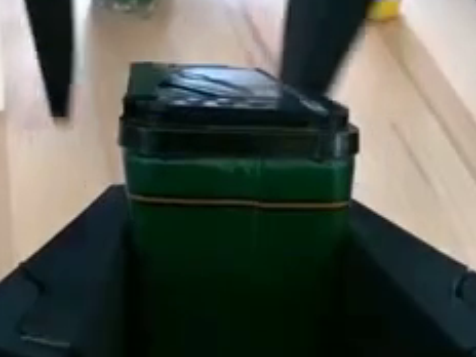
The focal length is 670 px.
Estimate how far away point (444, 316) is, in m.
0.064
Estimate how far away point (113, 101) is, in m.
0.358
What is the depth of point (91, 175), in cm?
32.2
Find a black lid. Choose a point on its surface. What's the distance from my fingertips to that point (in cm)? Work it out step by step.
Where the fingertips would meet: at (219, 214), depth ≈ 11.0 cm
Black lid: at (204, 109), depth ≈ 8.4 cm
Ahead = object depth - fingertip depth = 8.4 - 11.0 = -2.6 cm
Right of the fingertips ≈ -0.4 cm
Down from the fingertips ≈ -1.8 cm
Total distance = √(ahead² + right² + down²) = √((-2.6)² + (-0.4)² + (-1.8)²) = 3.2 cm
